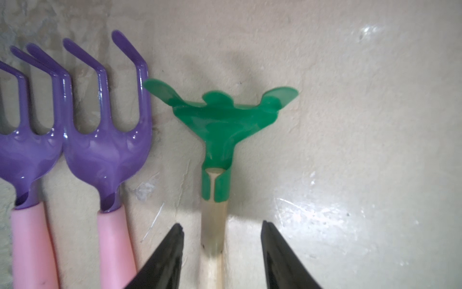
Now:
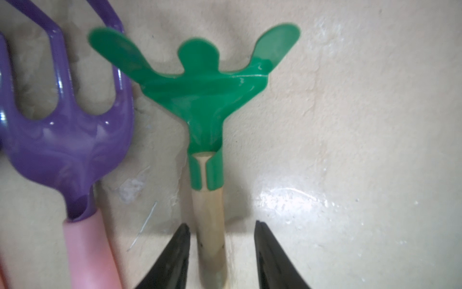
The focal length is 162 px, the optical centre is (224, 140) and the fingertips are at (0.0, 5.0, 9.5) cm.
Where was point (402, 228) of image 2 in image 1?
[402, 248]
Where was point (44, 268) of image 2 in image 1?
[81, 248]
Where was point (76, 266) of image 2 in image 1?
[104, 250]
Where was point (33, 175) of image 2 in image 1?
[80, 175]
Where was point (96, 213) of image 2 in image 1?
[120, 207]
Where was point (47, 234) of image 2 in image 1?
[84, 222]
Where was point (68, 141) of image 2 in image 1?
[105, 150]
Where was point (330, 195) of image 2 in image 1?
[319, 207]
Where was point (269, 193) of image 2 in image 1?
[260, 201]
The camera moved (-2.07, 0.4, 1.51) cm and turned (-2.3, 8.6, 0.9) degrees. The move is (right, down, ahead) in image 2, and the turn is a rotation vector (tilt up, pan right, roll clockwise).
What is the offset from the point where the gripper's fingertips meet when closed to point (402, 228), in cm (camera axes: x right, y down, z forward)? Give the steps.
In image 1: (402, 248)
Lens distortion: small
Without the rotation = (402, 248) rotated by (2.3, -8.6, -0.9) degrees = (354, 223)
Disparity in x = 354 - 402 = -48 px
Pixels from centre = 354 - 224 = 130 px
Depth = (focal length × move right - pixels from centre × move ahead) / disparity = (162 × (-2.07) - 130 × 1.51) / (-48) = (-335.34 - 196.3) / (-48) = -531.64 / (-48) = 11.1 cm
Right of the camera ≈ 12.3 cm
Down from the camera ≈ 5.7 cm
From the fingertips = (right, down, depth) - fingertips = (12.3, 5.7, 11.1) - (0.0, 5.0, 9.5) = (12.3, 0.7, 1.6) cm
Between the fingers? no
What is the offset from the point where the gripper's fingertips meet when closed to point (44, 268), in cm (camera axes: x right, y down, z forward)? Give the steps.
In image 1: (81, 248)
Lens distortion: small
Without the rotation = (81, 248) rotated by (2.3, -8.6, -0.9) degrees = (38, 258)
Disparity in y = 258 - 268 = -10 px
Pixels from centre = 258 - 140 = 118 px
Depth = (focal length × move down - pixels from centre × move ahead) / disparity = (162 × 0.4 - 118 × 1.51) / (-10) = (64.8 - 178.18) / (-10) = -113.38 / (-10) = 11.3 cm
Right of the camera ≈ -12.6 cm
Down from the camera ≈ 8.4 cm
From the fingertips = (right, down, depth) - fingertips = (-12.6, 8.4, 11.3) - (0.0, 5.0, 9.5) = (-12.6, 3.4, 1.8) cm
Between the fingers? no
